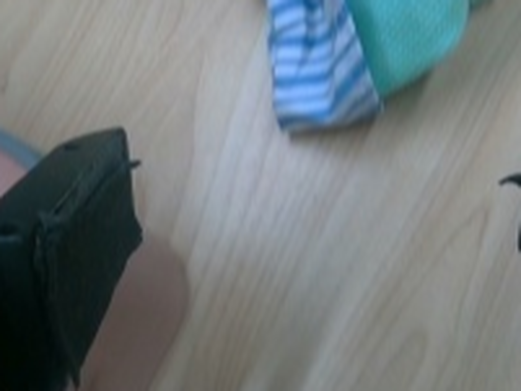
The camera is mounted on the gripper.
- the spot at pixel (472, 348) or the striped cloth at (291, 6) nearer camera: The spot at pixel (472, 348).
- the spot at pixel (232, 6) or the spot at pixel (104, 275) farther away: The spot at pixel (232, 6).
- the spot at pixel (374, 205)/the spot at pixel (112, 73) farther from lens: The spot at pixel (112, 73).
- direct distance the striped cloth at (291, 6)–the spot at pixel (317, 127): 5.1 centimetres.
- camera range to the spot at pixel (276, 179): 22.4 centimetres.
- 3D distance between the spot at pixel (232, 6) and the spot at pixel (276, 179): 8.8 centimetres.
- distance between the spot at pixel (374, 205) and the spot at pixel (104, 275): 13.2 centimetres.
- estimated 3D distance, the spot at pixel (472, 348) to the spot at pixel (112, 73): 19.4 centimetres.
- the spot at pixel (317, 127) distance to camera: 22.0 centimetres.
